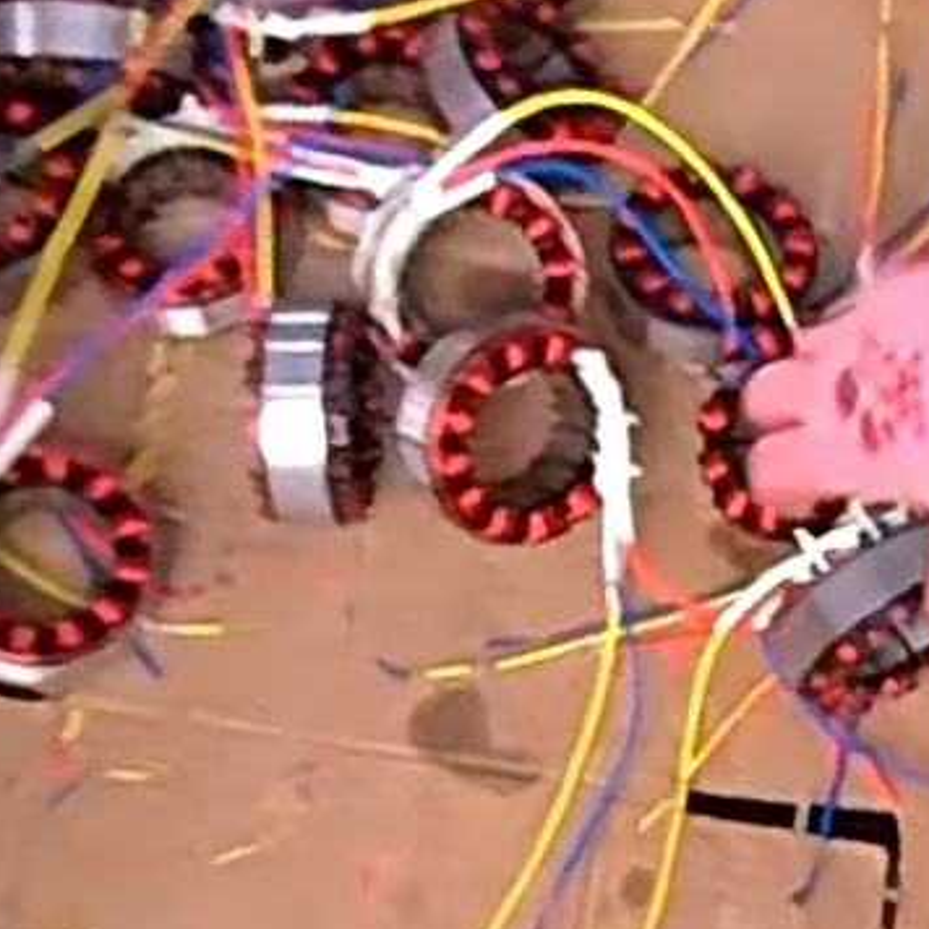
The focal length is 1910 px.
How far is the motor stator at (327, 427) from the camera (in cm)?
74.7
